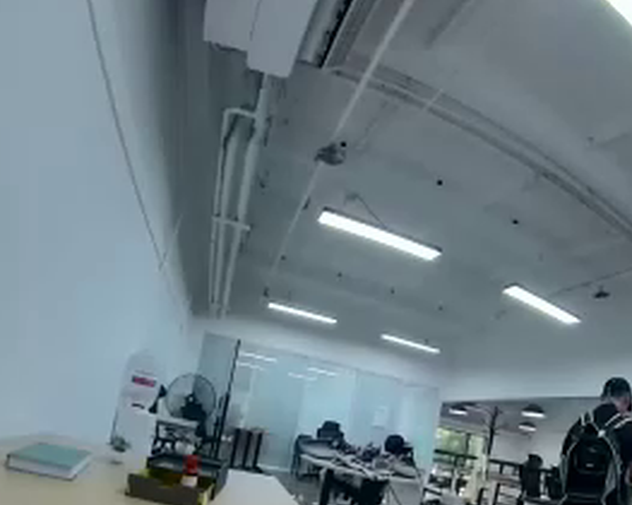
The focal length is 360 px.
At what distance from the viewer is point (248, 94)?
3.210m

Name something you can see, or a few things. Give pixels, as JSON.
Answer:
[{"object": "box", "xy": [176, 484]}]

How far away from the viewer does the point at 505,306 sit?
585.4 centimetres

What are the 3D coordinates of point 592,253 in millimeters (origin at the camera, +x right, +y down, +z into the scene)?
(3432, -231, 4110)

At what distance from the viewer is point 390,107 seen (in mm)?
3328

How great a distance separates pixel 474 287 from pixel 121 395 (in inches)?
208.94

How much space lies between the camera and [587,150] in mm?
2818

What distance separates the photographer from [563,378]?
15.340 feet

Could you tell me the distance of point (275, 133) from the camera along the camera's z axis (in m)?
3.965

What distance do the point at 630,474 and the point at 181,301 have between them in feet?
16.870

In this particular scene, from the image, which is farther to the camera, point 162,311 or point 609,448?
point 162,311

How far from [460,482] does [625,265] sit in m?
3.734

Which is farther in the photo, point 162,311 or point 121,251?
point 162,311

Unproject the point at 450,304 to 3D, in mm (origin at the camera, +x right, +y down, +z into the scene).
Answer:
(2324, 795, 6113)

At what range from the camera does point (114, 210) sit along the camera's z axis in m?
1.913

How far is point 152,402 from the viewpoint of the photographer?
261.3 cm

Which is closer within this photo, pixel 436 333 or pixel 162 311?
pixel 162 311

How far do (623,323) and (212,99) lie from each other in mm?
6035
